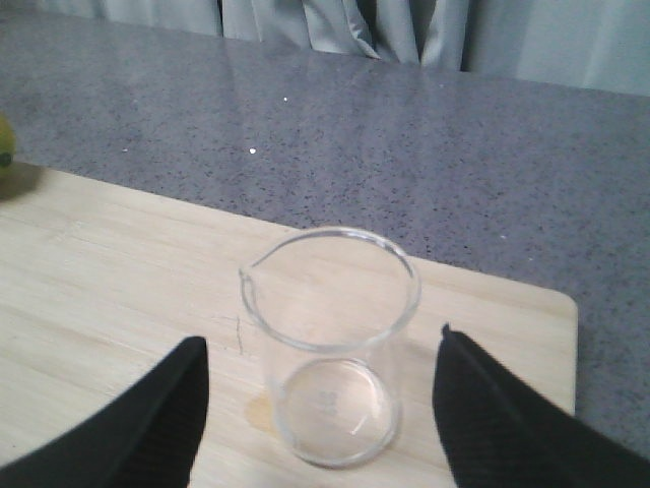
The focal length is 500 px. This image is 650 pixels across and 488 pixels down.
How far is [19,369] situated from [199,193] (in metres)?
0.15

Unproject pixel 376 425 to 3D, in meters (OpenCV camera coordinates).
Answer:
(0.016, 0.064, 0.166)

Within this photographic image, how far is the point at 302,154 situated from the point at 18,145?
21.2 cm

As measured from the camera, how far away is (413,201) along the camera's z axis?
308 mm

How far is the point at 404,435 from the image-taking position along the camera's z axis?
0.534 feet

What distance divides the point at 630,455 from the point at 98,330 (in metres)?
0.19

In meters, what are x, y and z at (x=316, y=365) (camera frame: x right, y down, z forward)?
(-0.004, 0.049, 0.184)

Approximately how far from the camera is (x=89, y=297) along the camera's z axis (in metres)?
0.22

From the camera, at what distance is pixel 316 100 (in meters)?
0.44

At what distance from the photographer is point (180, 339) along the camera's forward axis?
197 millimetres

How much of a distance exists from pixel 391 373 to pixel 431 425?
0.077ft

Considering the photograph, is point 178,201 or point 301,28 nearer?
point 178,201

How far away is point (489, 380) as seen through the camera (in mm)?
89

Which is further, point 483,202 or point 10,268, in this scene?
point 483,202

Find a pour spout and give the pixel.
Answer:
(249, 276)

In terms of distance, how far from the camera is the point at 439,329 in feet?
0.65

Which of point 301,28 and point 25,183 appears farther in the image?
point 301,28

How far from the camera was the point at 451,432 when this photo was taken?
10.4 centimetres
